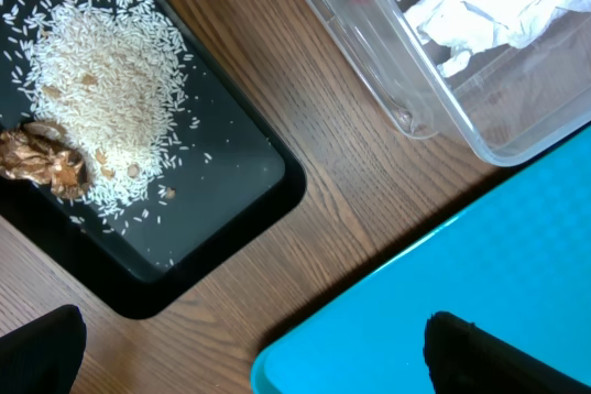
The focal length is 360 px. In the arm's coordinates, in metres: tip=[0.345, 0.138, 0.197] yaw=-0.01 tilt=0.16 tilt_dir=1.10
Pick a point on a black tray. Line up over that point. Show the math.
Black tray: pixel (239, 192)
Where the gripper would land: (238, 163)
Error right in the image ~ 0.000 m
Error up in the image ~ -0.024 m
Image right, in the arm's axes = (cos(yaw), sin(yaw)) = (cos(-0.01), sin(-0.01)) = (1.000, -0.010)
Image up, in the arm's axes = (-sin(yaw), cos(yaw)) = (0.010, 1.000)
Move = error right * image right + error up * image up = 0.000 * (1.000, -0.010) + (-0.024) * (0.010, 1.000) = (0.000, -0.024) m
New position = tip + move = (0.345, 0.138) + (0.000, -0.024) = (0.345, 0.114) m
Length of the move = sqrt(0.000**2 + (-0.024)**2) = 0.024 m
Lined up before moving (within 0.02 m)? 0.024 >= 0.02, so no
